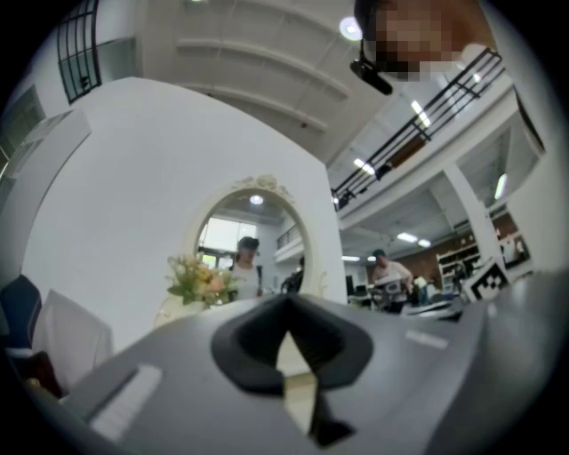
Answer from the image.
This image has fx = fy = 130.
Q: Which of these two is further from the camera: the spot at pixel (266, 192), the spot at pixel (184, 280)?
A: the spot at pixel (266, 192)
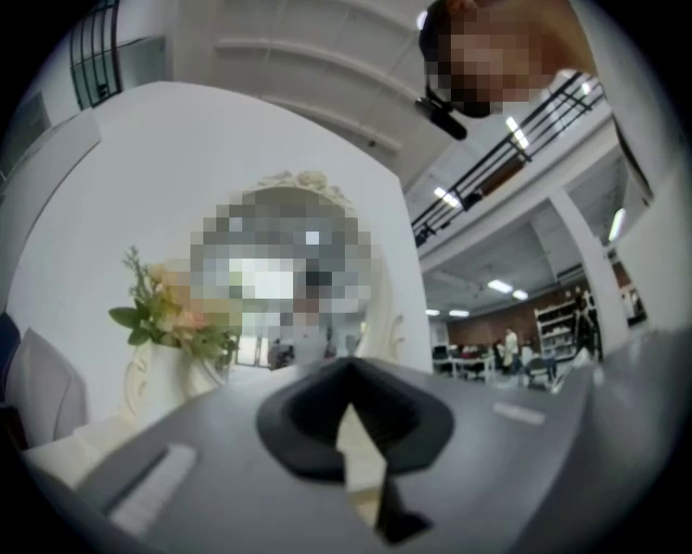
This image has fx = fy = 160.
Q: Which of these two is further from the camera: the spot at pixel (373, 338), the spot at pixel (437, 299)?
A: the spot at pixel (437, 299)
